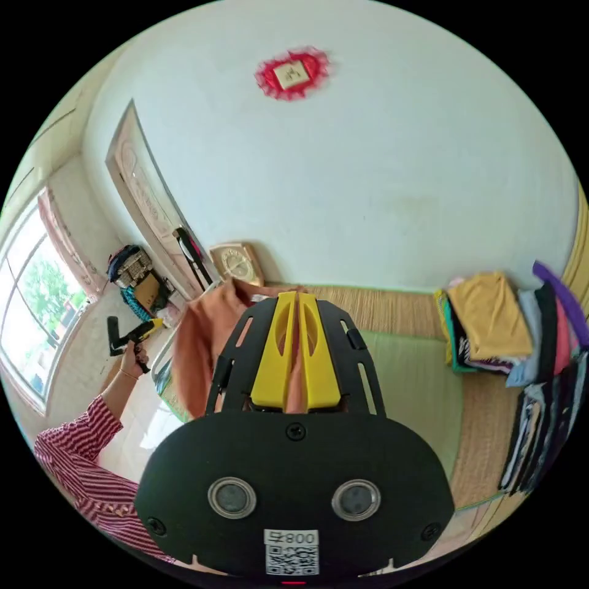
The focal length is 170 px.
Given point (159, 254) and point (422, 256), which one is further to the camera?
point (159, 254)

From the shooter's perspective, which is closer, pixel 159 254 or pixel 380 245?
pixel 380 245

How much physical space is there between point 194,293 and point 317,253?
1.772m

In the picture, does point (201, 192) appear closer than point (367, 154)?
No

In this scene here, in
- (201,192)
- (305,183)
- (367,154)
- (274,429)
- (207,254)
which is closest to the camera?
(274,429)

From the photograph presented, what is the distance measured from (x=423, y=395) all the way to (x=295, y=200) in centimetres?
93.3

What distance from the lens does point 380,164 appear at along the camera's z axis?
448 mm

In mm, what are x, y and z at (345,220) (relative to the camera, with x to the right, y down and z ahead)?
(203, -331, 664)

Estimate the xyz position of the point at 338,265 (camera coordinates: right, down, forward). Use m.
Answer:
(0.216, -0.171, 0.861)

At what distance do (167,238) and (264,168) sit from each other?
1.358 meters

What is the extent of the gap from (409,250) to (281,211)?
1.982 feet

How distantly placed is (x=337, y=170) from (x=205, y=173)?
67.1cm

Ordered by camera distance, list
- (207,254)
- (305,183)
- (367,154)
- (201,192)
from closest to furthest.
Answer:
(367,154)
(305,183)
(201,192)
(207,254)

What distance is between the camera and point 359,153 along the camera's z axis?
1.472 ft

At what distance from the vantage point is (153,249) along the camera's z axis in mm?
1490

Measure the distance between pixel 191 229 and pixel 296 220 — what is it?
82.3 cm

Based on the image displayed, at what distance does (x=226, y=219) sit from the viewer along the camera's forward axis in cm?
87.7

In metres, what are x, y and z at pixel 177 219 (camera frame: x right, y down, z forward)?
(-0.894, -0.593, 1.011)

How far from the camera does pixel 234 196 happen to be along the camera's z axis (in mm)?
746

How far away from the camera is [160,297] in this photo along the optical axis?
6.252 feet

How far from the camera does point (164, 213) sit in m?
1.031

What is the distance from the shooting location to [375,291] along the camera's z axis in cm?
86.4

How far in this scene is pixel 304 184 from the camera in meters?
0.602
